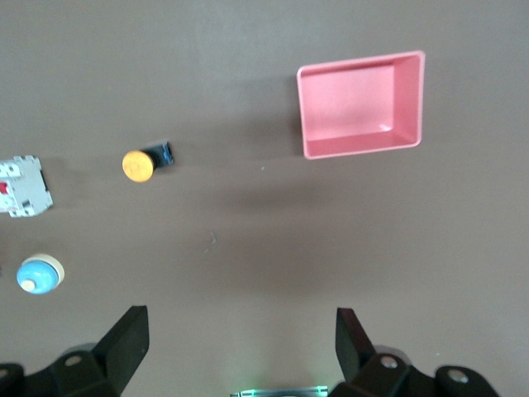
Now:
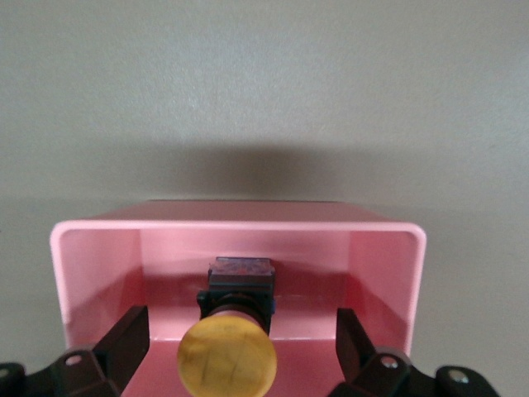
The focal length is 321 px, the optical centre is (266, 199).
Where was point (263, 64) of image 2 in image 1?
out of view
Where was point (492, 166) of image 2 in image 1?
[460, 30]
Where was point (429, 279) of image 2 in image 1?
[433, 93]
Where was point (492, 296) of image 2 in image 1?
[465, 98]
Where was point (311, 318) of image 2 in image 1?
[378, 120]
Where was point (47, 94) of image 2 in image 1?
[257, 28]
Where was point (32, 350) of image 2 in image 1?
[253, 151]
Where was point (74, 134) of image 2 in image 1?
[269, 44]
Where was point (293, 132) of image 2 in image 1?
[364, 28]
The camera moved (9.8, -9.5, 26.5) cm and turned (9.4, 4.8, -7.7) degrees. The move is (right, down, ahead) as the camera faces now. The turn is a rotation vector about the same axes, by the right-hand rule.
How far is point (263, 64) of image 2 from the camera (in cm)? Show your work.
In image 1: out of view, so can't triangulate
Estimated depth ≈ 17.6 cm
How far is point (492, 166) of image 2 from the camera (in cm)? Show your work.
In image 1: (460, 30)
Lens distortion: small
Corrected for the turn = (460, 30) rotated by (-9.4, -4.8, 7.7) degrees = (430, 120)
Disparity in x = 430 - 492 = -62 px
Pixels from centre = 430 - 266 = 164 px
Depth = (focal length × move right - pixels from centre × move ahead) / disparity = (321 × 9.8 - 164 × 26.5) / (-62) = (3145.8 - 4346) / (-62) = -1200.2 / (-62) = 19.4 cm
